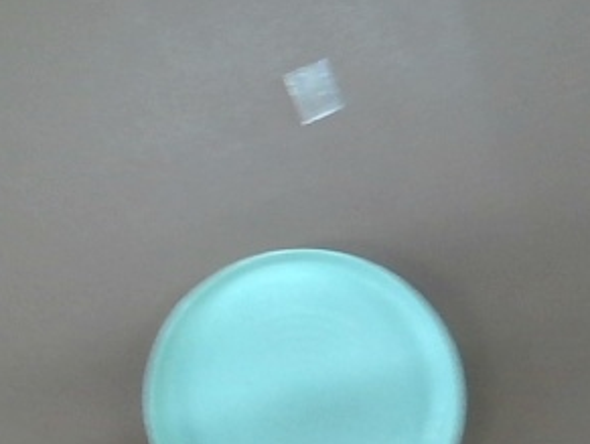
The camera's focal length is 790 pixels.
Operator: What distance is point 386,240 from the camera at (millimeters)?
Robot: ~469 mm
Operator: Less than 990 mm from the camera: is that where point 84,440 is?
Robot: Yes
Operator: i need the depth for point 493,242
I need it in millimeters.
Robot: ~470 mm
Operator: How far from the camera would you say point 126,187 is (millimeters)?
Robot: ~462 mm
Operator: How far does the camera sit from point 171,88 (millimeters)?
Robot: ~458 mm
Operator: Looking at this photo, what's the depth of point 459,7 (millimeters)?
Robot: ~458 mm
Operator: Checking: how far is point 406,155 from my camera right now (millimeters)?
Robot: ~465 mm
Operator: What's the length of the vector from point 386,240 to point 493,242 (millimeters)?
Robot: ~63 mm
